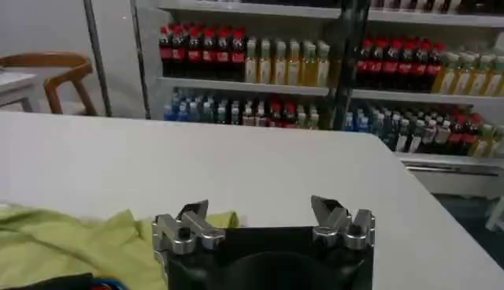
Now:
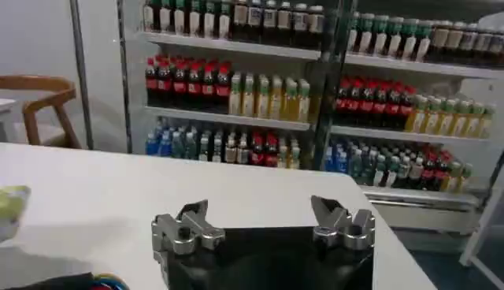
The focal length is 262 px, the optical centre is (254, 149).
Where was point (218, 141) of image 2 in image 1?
[235, 110]
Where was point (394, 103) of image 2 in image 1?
[421, 63]
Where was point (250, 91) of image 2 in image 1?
[267, 56]
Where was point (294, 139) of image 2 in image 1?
[312, 106]
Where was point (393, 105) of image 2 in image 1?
[419, 65]
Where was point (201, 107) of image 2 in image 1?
[217, 75]
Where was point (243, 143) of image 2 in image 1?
[261, 112]
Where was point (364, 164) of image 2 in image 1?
[386, 129]
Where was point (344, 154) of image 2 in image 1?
[365, 120]
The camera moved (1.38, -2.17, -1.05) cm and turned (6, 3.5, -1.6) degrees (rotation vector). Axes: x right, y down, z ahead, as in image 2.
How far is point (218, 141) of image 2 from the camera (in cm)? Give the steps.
In image 1: (235, 110)
Lens distortion: small
With the camera's turn undone = (235, 110) rotated by (-6, -3.5, 1.6) degrees = (220, 137)
Disparity in y = 137 - 141 = -4 px, too small to triangulate
Estimated depth ≈ 142.4 cm
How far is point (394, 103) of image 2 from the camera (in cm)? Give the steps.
In image 1: (421, 63)
Lens distortion: small
With the camera's turn undone = (421, 63) rotated by (-6, -3.5, 1.6) degrees = (397, 99)
Disparity in y = 99 - 103 = -4 px, too small to triangulate
Estimated depth ≈ 135.6 cm
